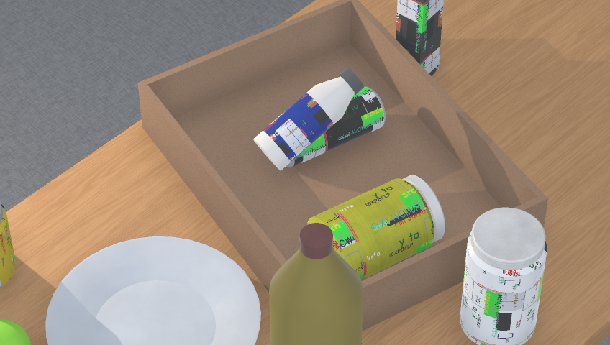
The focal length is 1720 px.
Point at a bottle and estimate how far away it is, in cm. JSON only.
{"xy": [308, 118], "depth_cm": 194.3}
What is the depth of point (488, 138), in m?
1.959
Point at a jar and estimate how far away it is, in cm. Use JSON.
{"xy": [503, 277], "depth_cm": 175.1}
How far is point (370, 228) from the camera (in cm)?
185.5
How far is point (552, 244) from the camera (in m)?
1.949
